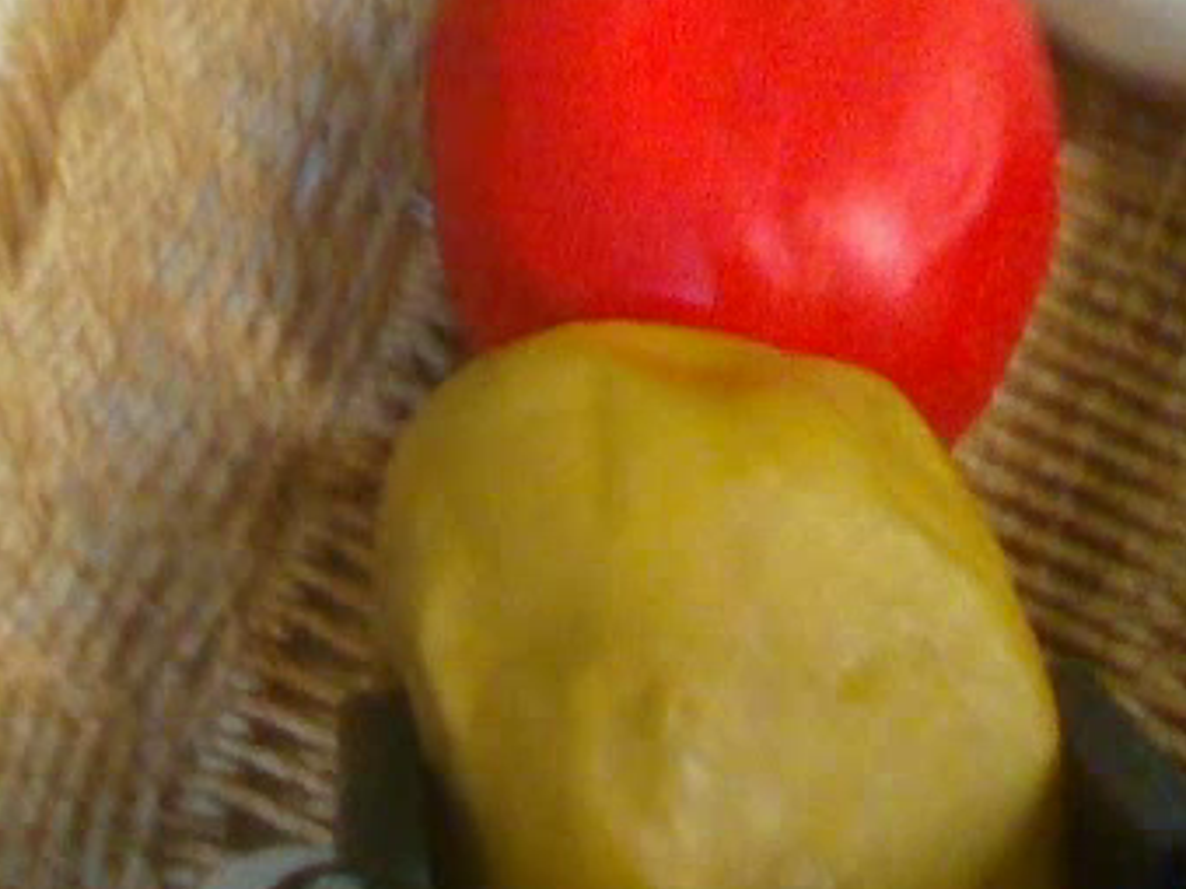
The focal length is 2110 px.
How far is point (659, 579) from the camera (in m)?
0.162
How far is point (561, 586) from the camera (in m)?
0.165
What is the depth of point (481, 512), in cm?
17.5
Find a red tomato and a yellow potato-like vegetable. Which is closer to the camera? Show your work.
Red tomato: pixel (739, 85), depth ~ 22.1 cm
Yellow potato-like vegetable: pixel (732, 701), depth ~ 15.6 cm
Comparison: 15.6 < 22.1
Closer to the camera: yellow potato-like vegetable
